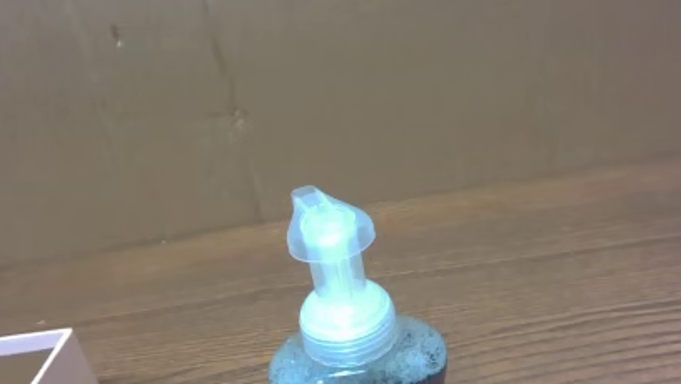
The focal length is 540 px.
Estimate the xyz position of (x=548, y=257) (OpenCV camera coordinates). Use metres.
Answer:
(0.177, 0.057, 0.473)

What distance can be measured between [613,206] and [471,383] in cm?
28.1

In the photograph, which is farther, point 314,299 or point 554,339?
point 554,339

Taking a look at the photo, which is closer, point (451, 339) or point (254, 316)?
point (451, 339)

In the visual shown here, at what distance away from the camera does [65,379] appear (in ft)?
0.902

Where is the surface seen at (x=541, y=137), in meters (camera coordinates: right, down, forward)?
(0.217, -0.058, 0.609)

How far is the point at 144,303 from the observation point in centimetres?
51.2

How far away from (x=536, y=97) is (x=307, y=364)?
1.492 ft

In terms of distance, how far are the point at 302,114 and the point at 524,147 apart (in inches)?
9.67

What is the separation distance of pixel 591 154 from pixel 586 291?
0.795 feet

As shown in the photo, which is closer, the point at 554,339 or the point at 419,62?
the point at 554,339

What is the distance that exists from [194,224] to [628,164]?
49.4cm

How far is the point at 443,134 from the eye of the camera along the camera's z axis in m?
0.603

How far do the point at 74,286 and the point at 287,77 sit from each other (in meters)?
0.324

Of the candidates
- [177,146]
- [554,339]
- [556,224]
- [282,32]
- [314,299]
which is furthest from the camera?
[177,146]

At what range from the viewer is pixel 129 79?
22.40 inches

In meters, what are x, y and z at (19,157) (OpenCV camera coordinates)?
(-0.367, -0.040, 0.595)

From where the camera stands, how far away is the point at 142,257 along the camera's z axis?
60.6 centimetres

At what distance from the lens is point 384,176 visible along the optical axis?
62.0 centimetres

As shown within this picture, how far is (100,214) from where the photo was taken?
2.055 ft

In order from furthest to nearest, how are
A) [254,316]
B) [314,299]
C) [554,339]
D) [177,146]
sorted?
[177,146] > [254,316] > [554,339] > [314,299]

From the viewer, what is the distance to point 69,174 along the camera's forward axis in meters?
0.606

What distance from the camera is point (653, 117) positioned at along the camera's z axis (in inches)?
23.74
